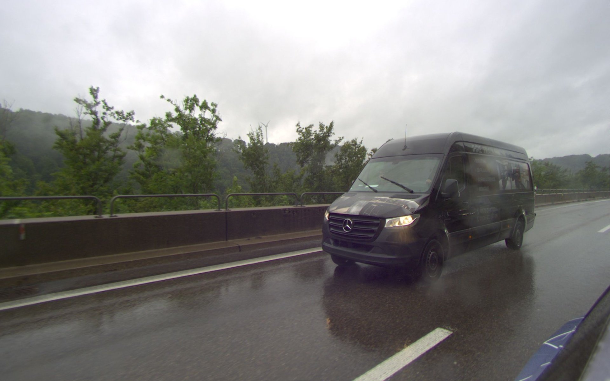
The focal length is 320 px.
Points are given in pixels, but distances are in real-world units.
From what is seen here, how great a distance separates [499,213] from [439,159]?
1699 mm

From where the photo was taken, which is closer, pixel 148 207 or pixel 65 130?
pixel 148 207

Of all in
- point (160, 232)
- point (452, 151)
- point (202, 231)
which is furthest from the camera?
point (202, 231)

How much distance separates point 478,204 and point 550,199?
28.0 metres

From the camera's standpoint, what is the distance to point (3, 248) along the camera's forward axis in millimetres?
5072

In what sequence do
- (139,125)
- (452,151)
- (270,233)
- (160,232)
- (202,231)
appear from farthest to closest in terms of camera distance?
(139,125) → (270,233) → (202,231) → (160,232) → (452,151)

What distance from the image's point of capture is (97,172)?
52.2 feet

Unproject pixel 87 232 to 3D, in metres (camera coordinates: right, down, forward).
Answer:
(-3.95, 0.81, 5.84)

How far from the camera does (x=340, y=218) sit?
18.4ft

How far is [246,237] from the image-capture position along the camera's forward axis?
7.97m

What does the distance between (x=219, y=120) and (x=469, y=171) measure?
18.8 m

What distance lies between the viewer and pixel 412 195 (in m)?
5.08

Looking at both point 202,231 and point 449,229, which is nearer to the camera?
point 449,229

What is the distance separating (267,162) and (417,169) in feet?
36.3

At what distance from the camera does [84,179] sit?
15.4 metres

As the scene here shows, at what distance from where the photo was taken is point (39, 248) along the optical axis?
535 cm

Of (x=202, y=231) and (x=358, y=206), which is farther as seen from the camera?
(x=202, y=231)

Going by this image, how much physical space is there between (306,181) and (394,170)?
13.1 metres

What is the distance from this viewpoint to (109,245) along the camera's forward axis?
6.03 m

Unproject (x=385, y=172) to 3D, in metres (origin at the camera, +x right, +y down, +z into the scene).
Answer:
(1.75, -0.29, 6.54)

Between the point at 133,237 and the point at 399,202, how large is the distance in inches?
202

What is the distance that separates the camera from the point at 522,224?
25.5ft

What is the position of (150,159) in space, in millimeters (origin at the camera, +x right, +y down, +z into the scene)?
(-8944, -1541, 18772)
